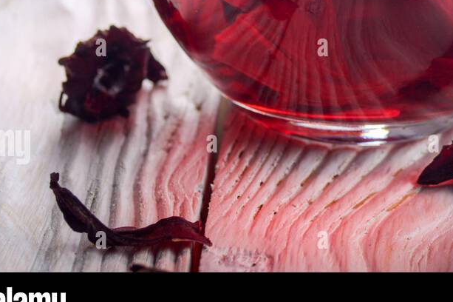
<question>For this image, determine the depth of the dark red petal on table located at x=121, y=232. In metres, please. Just the number.</question>
<answer>0.31</answer>
<question>So how far away from us is the spot at pixel x=341, y=60 in this picture? In metres, please. Just the number.</question>
<answer>0.31</answer>
<question>How much distance separates the camera from the spot at pixel x=75, y=226? In metres, please. Just the number.</question>
<answer>0.31</answer>
<question>What's the distance to the spot at pixel x=233, y=18 from the camera position? In metres, please. Just the number.</question>
<answer>0.31</answer>
<question>Along the viewing direction, how far away is the spot at pixel x=341, y=192? In metres, please. Just the number.</question>
<answer>0.32</answer>
<question>what is distance between the dark red petal on table located at x=121, y=232 and the spot at pixel x=233, y=18
In metres, please. Just the number.</question>
<answer>0.04</answer>
<question>Measure how far the spot at pixel x=341, y=60 and the spot at pixel x=341, y=192 are from each other. In metres, please. Just the number.</question>
<answer>0.03</answer>
